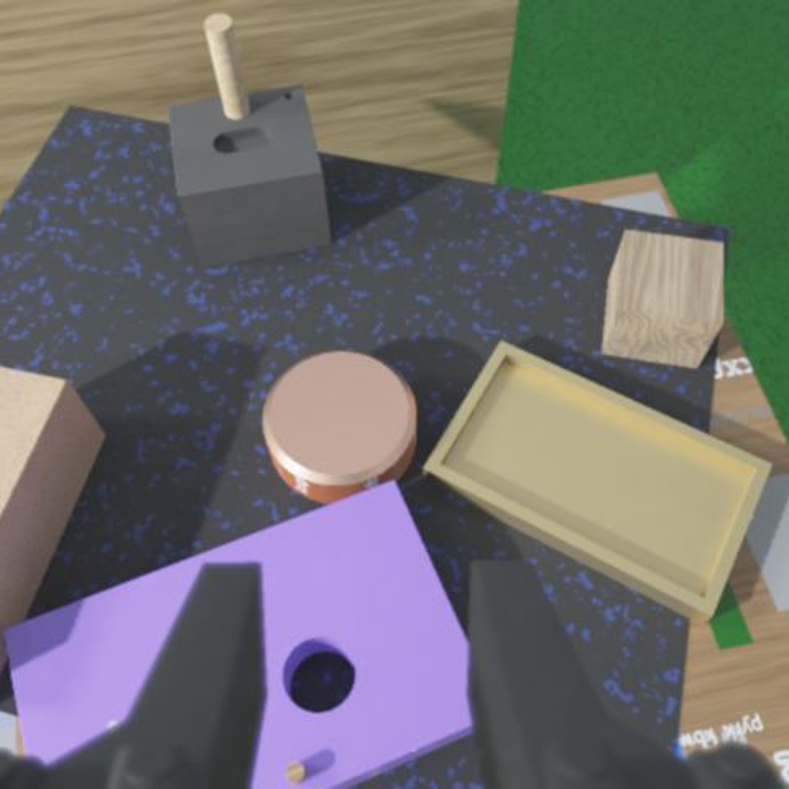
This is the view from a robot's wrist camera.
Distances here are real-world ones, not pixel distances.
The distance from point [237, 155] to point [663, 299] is 26.7 cm.
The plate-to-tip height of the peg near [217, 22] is 6.4 cm.
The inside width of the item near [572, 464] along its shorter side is 8.3 cm.
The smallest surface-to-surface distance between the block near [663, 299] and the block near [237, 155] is 18.4 cm.
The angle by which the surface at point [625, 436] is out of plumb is 90 deg.
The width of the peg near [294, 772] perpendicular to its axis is 0.8 cm.
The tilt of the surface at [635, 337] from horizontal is 90 deg.
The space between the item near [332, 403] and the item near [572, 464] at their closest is 1.0 cm.
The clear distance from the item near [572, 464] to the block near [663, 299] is 3.2 cm.
